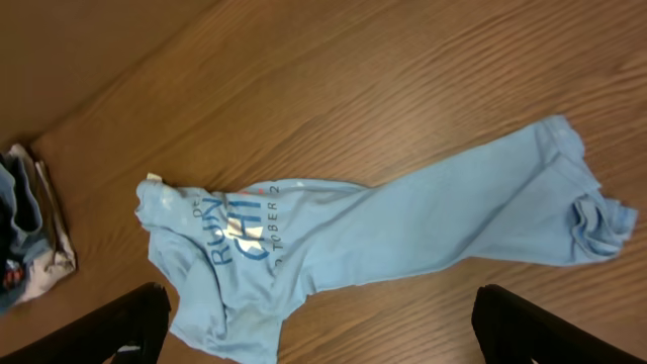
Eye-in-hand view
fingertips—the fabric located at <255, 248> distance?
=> 15.9 inches
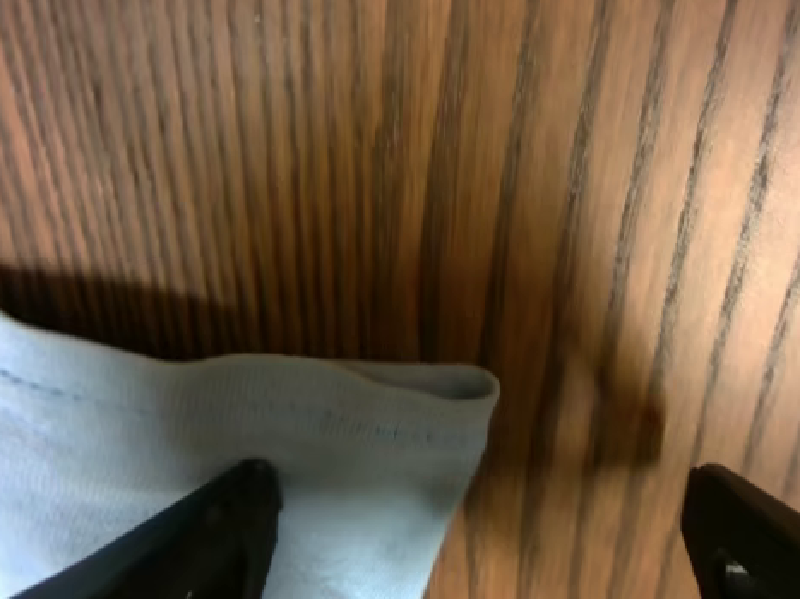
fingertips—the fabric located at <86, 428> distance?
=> 2.5 inches
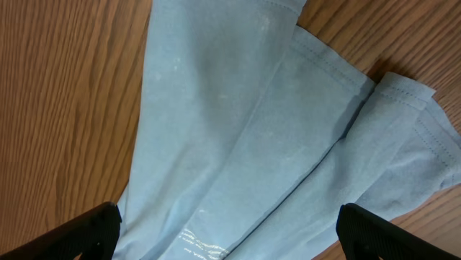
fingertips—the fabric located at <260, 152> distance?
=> 4.8 inches
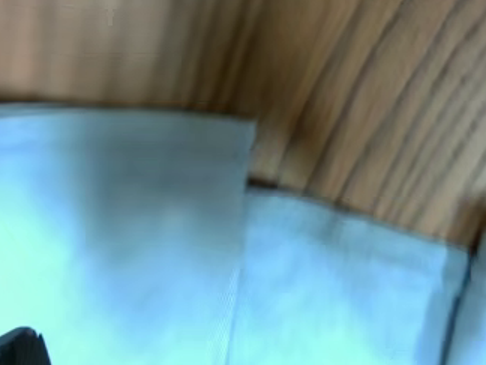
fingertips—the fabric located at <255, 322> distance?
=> 2.8 inches
